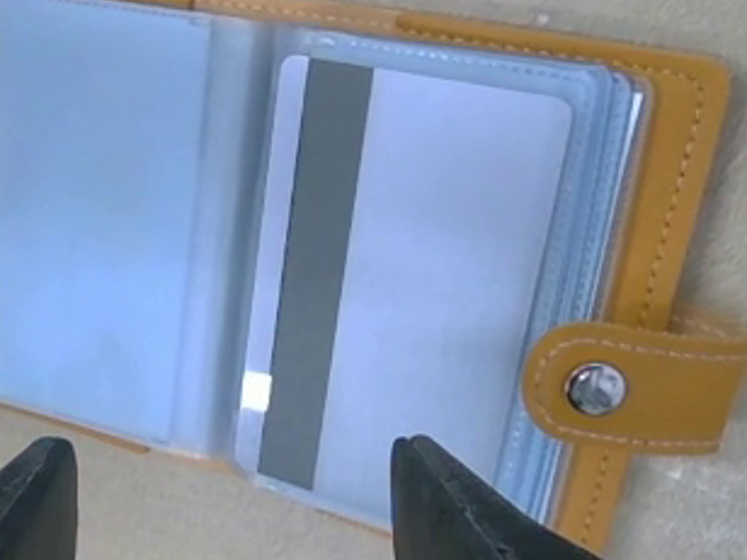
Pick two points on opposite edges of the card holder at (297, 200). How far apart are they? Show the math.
True size ≈ 9.6 cm
Edges: (296, 496), (365, 8)
Apparent size = √((365 − 296)² + (496 − 8)²) = 493 px
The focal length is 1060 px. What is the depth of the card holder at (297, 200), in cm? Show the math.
Distance = focal length × true size ÷ apparent size = 1060 × 9.6 ÷ 493 = 20.6 cm
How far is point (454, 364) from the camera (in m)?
0.20
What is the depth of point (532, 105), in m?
0.17
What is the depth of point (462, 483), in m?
0.12
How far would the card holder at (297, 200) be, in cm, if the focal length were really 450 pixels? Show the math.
Distance = focal length × true size ÷ apparent size = 450 × 9.6 ÷ 493 = 8.8 cm
